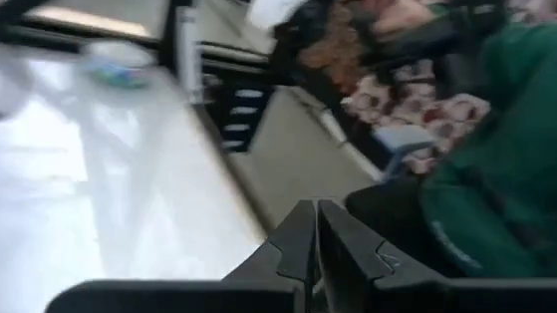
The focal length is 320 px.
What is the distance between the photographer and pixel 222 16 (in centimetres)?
383.0

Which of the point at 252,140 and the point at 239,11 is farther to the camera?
the point at 239,11

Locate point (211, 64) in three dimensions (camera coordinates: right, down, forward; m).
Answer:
(-0.119, -0.165, 0.579)

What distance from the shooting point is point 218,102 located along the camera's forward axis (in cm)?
62.1

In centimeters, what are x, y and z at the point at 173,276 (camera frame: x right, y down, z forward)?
(-8.3, 9.6, 25.8)

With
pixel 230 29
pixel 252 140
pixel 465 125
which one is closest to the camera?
pixel 252 140

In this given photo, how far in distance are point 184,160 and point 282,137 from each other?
1706 millimetres

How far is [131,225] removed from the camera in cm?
28.0

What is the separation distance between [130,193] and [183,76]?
25.3 cm

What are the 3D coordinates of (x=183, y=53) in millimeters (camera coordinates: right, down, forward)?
(-146, -160, 502)

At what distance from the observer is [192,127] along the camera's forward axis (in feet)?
1.425

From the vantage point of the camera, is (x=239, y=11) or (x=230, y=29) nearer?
(x=230, y=29)

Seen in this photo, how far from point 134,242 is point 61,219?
59mm

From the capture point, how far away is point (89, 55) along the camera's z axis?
436 millimetres

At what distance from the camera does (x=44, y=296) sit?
0.213 m

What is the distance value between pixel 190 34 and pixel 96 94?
170 mm

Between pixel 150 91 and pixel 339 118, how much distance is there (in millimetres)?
2034

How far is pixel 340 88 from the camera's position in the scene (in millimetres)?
2370

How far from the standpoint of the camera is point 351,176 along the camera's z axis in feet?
6.616

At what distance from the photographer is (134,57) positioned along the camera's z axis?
47.1cm

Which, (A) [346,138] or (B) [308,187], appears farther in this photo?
(A) [346,138]

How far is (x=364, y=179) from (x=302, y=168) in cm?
46.0

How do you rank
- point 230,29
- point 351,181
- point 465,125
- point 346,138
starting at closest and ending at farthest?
point 465,125 → point 351,181 → point 346,138 → point 230,29
